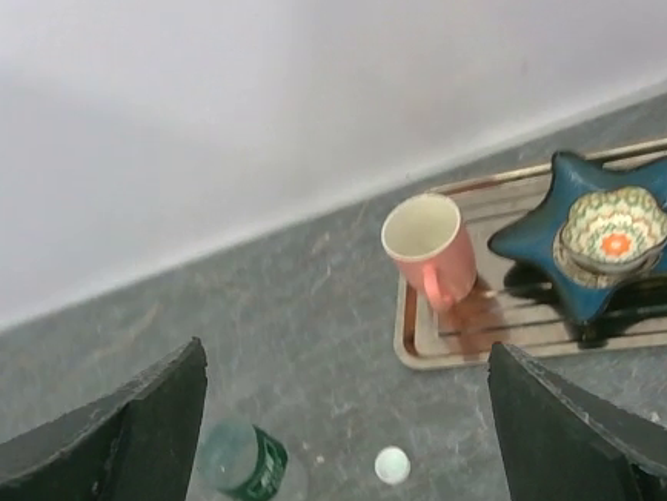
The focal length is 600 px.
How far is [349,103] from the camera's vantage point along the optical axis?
74.7cm

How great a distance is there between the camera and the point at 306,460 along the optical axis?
0.613 meters

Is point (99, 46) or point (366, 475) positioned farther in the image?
point (99, 46)

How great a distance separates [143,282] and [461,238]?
545mm

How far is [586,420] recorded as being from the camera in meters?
0.091

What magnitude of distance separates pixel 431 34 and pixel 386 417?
16.74 inches

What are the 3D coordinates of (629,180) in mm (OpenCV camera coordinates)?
(298, -70, 595)

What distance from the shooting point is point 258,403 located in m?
0.686

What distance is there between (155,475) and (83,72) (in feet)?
2.277

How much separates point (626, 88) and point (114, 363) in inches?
30.11

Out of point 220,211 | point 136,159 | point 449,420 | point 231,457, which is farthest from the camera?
point 220,211

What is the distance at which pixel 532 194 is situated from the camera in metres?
0.695

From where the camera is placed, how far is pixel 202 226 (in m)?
0.891

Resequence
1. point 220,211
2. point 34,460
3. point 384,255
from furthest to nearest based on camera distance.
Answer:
point 220,211
point 384,255
point 34,460

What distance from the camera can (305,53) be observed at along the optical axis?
2.288 ft

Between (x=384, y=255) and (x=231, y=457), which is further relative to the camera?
(x=384, y=255)

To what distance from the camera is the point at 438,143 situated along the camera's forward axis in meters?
0.796

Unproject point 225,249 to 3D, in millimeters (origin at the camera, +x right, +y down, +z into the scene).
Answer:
(-158, -1, 888)

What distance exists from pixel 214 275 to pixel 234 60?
12.01 inches

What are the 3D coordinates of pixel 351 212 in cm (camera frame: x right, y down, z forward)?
(2.4, -5.0, 81.5)

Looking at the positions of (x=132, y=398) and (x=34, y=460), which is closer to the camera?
(x=34, y=460)

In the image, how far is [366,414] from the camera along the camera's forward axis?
614mm

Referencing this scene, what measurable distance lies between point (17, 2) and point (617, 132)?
0.681 m
